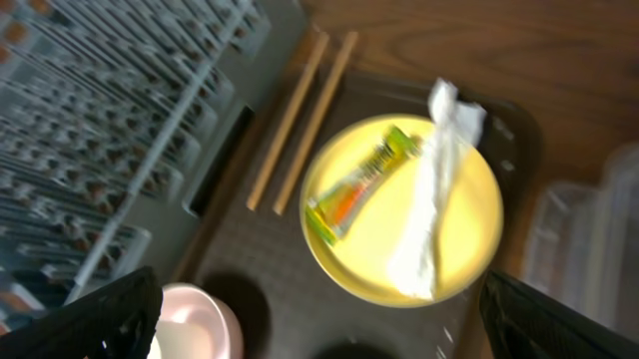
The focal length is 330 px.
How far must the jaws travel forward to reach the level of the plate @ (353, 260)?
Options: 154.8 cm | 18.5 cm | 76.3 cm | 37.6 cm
18.5 cm
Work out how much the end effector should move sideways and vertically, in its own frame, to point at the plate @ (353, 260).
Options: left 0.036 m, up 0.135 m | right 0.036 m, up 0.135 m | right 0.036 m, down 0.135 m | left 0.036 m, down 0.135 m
right 0.036 m, down 0.135 m
